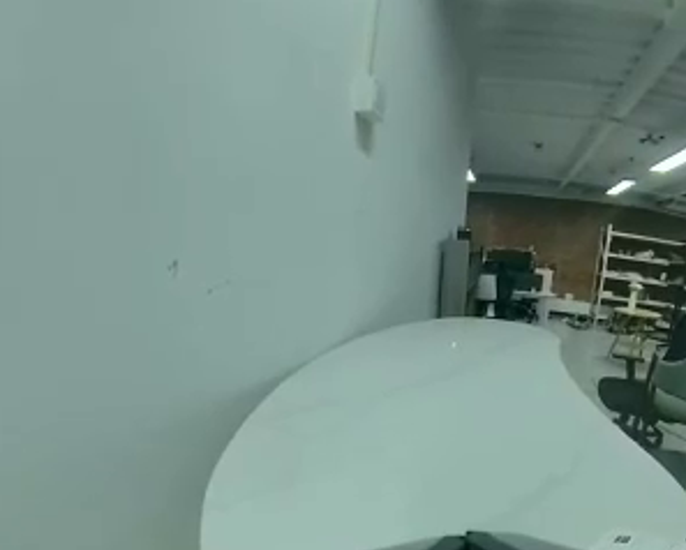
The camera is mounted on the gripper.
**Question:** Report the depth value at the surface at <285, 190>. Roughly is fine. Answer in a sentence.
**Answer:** The camera is 64 centimetres from the surface at <285, 190>.

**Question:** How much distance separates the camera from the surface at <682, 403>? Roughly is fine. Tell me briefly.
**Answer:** Somewhere near 87 centimetres.

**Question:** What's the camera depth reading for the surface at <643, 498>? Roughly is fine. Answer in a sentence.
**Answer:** The surface at <643, 498> sits about 23 centimetres away.

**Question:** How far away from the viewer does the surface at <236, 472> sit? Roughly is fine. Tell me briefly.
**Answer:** 37 centimetres.

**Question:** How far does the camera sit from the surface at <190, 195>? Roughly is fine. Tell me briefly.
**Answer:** Approximately 46 centimetres.

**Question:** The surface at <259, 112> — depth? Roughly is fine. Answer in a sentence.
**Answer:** That's 56 centimetres.

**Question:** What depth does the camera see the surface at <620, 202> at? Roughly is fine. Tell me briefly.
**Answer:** Somewhere near 381 centimetres.

